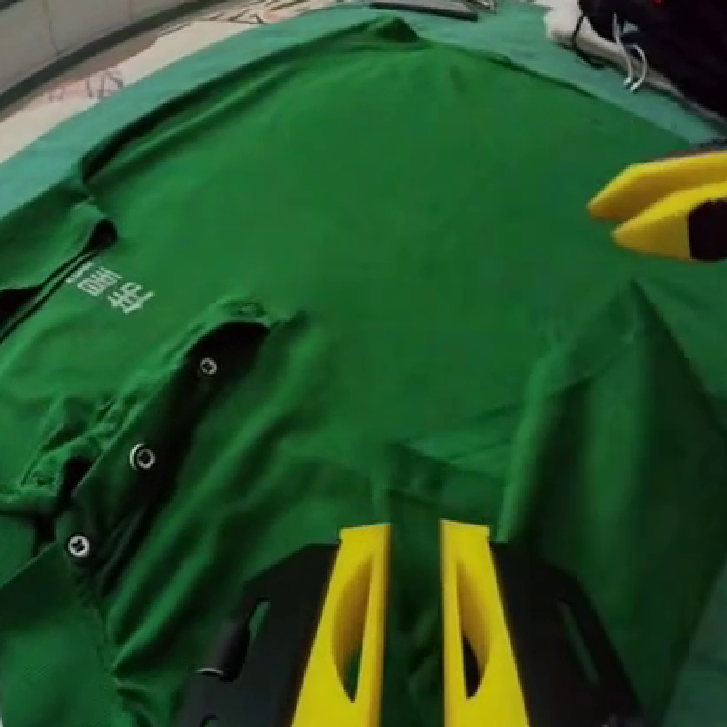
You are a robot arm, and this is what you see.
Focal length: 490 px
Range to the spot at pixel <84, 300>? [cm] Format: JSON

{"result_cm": 34.5}

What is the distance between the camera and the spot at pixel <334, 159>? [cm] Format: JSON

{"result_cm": 45.3}

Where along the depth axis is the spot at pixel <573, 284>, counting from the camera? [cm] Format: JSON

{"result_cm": 35.6}

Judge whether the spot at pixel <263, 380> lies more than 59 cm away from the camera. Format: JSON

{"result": false}

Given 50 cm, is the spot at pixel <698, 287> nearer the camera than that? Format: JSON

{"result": true}

